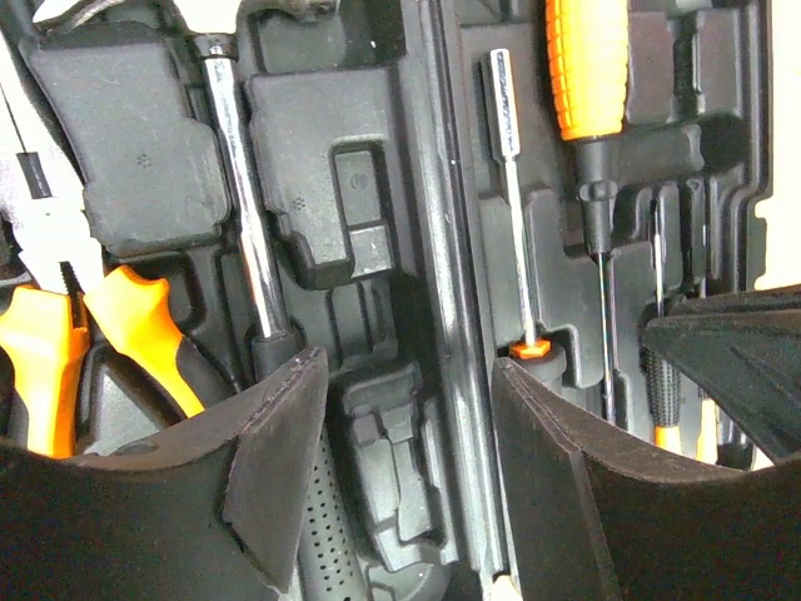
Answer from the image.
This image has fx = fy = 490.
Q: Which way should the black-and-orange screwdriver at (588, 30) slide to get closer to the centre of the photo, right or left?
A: left
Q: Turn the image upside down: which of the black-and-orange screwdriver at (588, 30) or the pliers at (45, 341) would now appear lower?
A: the black-and-orange screwdriver
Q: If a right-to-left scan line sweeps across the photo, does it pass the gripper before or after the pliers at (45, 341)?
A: before
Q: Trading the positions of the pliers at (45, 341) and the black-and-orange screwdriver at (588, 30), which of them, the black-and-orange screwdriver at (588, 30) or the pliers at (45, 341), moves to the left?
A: the black-and-orange screwdriver
